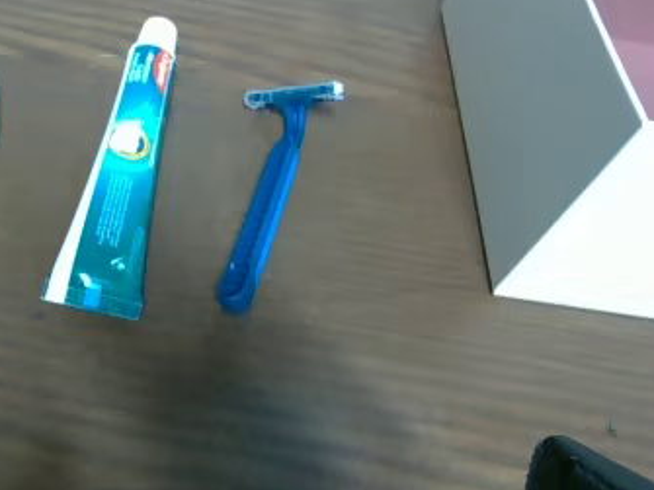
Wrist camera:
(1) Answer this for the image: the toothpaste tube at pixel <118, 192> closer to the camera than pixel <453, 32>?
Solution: yes
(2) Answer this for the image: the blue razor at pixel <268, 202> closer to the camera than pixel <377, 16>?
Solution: yes
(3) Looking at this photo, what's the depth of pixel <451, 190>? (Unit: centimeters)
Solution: about 29.1 cm
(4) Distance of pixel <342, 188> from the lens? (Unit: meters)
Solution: about 0.275 m
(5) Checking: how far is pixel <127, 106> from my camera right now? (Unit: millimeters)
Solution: about 244 mm
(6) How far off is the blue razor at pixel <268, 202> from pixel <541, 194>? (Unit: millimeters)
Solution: about 99 mm
